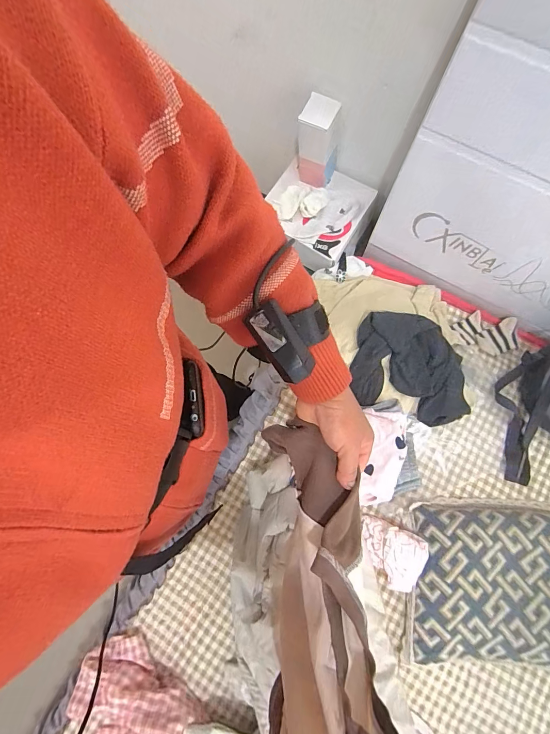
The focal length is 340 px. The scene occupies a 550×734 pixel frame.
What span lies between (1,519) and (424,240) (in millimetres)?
811

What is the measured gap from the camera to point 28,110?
11.7 cm

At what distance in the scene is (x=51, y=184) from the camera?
0.434ft

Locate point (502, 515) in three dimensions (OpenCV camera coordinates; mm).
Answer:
(444, 291, 660)

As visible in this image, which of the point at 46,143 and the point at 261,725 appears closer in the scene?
the point at 46,143

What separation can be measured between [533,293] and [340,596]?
0.716 metres

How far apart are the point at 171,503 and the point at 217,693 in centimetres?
58.4

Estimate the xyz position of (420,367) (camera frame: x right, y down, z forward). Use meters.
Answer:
(0.311, 0.002, 0.721)

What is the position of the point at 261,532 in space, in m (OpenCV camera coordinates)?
(-0.024, 0.295, 0.603)

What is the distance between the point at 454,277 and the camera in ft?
2.530

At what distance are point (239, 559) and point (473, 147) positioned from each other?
821 millimetres

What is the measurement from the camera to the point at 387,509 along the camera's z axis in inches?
27.99

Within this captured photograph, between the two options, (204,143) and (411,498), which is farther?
(411,498)

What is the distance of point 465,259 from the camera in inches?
28.31

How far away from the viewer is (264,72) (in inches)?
30.30

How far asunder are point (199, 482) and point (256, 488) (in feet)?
1.031

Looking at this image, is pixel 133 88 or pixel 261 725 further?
pixel 261 725

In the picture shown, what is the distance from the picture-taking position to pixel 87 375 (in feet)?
0.547

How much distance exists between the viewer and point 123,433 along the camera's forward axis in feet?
0.641

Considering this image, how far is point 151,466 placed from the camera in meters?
0.231

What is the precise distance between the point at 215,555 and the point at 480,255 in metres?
0.825

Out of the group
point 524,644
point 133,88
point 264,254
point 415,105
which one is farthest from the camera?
point 415,105

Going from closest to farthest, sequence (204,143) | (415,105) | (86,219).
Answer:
(86,219), (204,143), (415,105)
